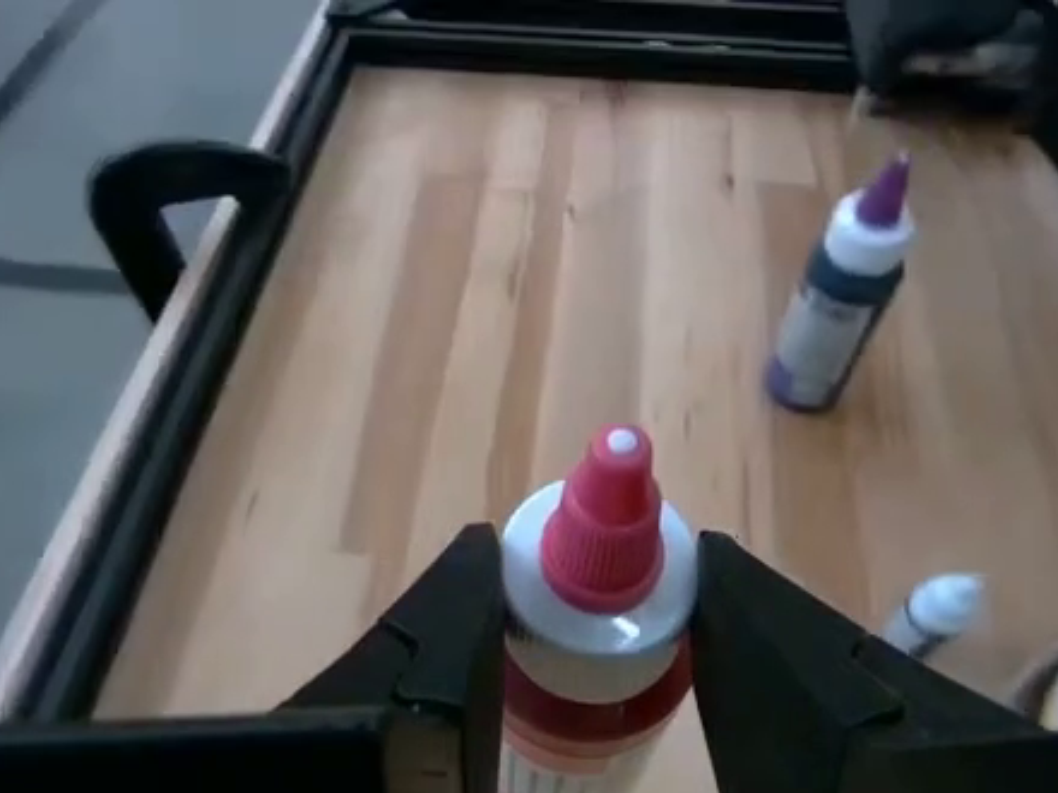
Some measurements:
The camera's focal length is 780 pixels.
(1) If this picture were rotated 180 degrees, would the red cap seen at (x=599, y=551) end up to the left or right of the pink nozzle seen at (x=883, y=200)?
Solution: Right.
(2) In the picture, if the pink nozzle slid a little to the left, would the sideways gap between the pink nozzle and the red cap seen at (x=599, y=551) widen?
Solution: No.
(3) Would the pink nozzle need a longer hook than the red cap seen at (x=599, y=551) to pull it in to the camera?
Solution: Yes.
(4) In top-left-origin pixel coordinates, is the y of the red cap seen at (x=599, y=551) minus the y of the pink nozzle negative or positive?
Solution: Positive.
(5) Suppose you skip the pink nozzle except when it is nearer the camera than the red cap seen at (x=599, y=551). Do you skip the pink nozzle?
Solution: Yes.
